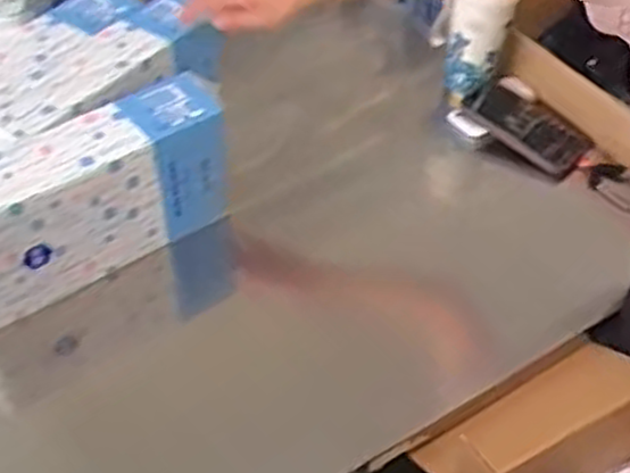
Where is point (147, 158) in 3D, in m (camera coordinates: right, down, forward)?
(-0.174, -0.081, 0.888)

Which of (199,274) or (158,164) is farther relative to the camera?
(199,274)

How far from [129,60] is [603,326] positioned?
24.00 inches

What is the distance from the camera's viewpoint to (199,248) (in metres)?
1.029

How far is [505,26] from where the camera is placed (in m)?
1.102

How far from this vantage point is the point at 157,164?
2.959 ft

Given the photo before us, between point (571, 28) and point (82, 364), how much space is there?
2.808 feet

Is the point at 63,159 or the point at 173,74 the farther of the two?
the point at 173,74

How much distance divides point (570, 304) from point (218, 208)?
1.692 ft

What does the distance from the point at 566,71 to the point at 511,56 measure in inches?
3.01

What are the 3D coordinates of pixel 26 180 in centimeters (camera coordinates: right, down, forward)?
(-28.4, -5.5, 83.8)

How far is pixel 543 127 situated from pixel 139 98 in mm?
533

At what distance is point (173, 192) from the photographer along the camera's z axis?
94.9cm

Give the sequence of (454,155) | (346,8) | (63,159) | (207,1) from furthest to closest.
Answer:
1. (346,8)
2. (454,155)
3. (207,1)
4. (63,159)

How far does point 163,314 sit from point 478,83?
521 millimetres

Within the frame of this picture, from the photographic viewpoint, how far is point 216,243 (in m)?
1.042

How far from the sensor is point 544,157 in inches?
43.55

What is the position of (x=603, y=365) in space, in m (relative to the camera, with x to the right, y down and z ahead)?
(0.303, 0.135, 0.923)

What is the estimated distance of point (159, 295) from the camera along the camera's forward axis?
3.399 feet

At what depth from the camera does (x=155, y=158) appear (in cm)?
89.4

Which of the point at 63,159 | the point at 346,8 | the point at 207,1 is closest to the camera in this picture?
the point at 63,159

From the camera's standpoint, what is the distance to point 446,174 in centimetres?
128.3

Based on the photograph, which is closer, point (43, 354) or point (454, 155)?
point (43, 354)
